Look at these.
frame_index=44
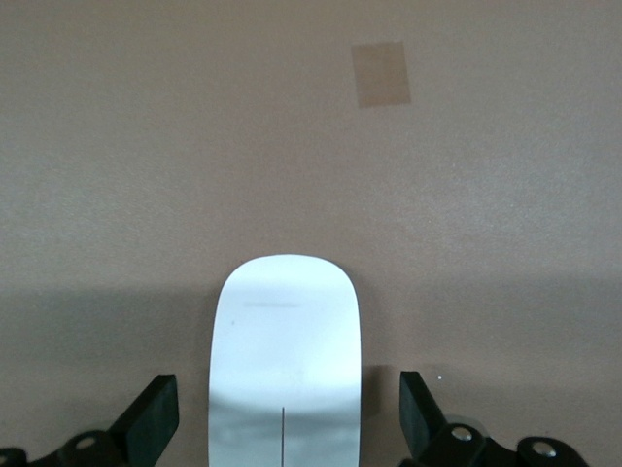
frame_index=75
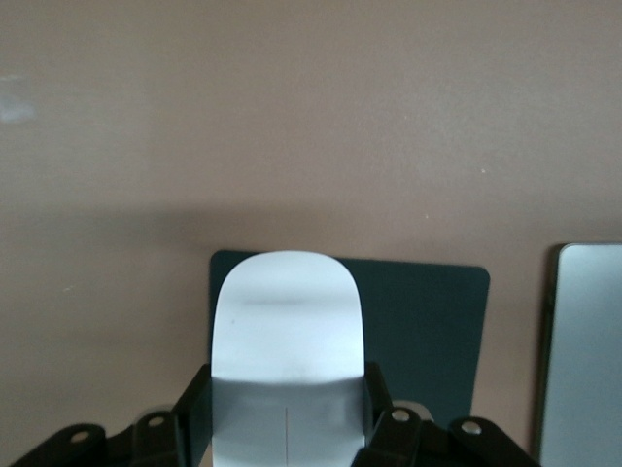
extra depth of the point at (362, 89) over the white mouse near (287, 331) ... 0.105 meters
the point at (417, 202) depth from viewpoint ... 0.263 meters
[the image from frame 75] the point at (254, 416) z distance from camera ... 0.141 meters
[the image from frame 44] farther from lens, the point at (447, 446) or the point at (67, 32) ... the point at (67, 32)
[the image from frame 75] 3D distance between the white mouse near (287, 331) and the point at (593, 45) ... 0.271 meters
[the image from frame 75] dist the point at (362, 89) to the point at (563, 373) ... 0.252 meters
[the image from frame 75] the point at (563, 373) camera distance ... 0.277 meters
